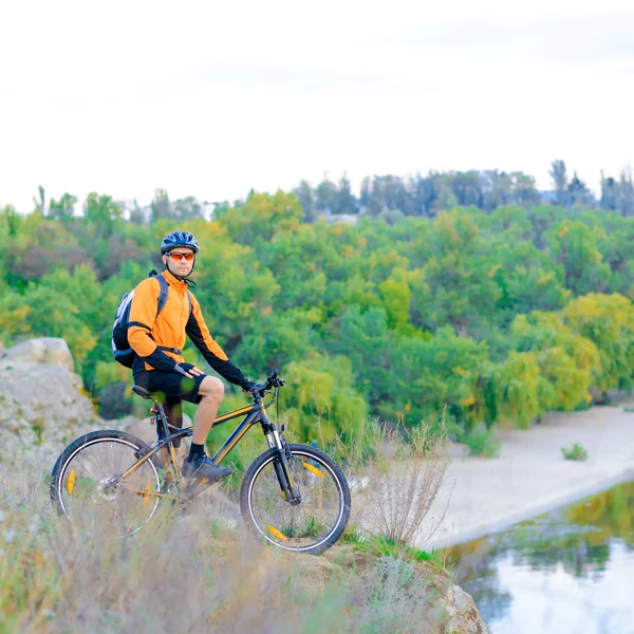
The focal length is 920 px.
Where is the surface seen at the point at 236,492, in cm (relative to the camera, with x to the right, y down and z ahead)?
(-59, 128, 668)

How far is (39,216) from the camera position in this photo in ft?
142

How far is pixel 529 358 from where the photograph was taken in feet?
120

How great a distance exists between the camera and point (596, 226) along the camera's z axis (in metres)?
59.4

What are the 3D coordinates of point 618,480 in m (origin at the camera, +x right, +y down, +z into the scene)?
(10.16, 5.50, 30.89)

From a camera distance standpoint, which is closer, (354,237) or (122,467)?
(122,467)

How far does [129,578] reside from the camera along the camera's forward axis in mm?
3588

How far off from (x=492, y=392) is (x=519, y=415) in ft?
6.23

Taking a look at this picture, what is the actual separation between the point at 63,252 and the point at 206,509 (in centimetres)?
3506

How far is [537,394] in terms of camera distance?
36281mm

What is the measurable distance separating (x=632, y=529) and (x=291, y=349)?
45.5 feet

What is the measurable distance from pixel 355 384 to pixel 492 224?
47.5 meters

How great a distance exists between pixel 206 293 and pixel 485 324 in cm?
1611

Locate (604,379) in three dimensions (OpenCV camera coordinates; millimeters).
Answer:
(13434, 2933, 42781)

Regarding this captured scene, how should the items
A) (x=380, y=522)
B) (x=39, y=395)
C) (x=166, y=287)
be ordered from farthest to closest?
(x=39, y=395)
(x=380, y=522)
(x=166, y=287)

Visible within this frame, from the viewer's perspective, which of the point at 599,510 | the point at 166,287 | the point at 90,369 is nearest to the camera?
the point at 166,287

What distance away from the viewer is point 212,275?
3603cm

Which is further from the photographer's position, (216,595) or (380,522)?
(380,522)

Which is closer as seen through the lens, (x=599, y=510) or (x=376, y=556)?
(x=376, y=556)

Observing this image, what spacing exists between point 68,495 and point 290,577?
5.60ft

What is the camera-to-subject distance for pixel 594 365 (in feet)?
134

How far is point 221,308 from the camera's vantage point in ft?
114

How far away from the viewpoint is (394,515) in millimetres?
6930
